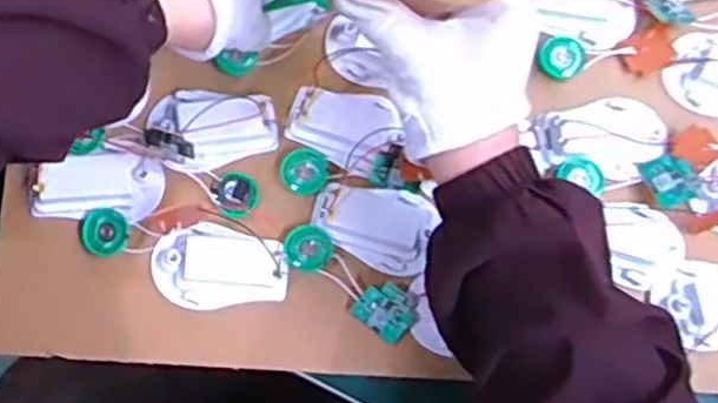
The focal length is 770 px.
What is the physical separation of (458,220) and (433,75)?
0.229ft

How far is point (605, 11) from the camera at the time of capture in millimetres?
540

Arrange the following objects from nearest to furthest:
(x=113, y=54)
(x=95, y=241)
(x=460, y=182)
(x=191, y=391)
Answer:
1. (x=113, y=54)
2. (x=460, y=182)
3. (x=95, y=241)
4. (x=191, y=391)

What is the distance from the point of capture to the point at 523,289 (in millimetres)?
371

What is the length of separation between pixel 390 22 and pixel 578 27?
0.691ft

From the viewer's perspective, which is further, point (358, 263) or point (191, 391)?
point (191, 391)

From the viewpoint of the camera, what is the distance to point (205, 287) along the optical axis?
43.7 centimetres

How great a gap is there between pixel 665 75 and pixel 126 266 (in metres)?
0.368

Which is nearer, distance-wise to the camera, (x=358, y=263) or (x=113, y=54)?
(x=113, y=54)

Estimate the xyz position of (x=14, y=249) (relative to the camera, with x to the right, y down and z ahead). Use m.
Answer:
(-0.201, 0.027, 0.422)

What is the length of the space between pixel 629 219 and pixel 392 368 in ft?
0.585

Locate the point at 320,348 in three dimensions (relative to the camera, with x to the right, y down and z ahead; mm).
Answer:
(-23, 87, 448)

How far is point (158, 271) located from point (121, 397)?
130 millimetres

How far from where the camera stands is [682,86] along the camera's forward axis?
0.545 metres

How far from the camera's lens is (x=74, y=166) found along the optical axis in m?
0.439

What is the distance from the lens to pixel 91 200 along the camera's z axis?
43.8 cm

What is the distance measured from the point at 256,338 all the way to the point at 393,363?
0.081 meters

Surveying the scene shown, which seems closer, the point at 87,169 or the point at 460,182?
the point at 460,182

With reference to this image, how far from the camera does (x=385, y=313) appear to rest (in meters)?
0.453

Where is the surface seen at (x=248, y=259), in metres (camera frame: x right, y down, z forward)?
(-0.064, 0.033, 0.439)

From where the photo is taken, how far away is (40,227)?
1.418ft

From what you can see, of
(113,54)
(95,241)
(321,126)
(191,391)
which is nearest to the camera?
(113,54)

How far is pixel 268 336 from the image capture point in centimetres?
44.8
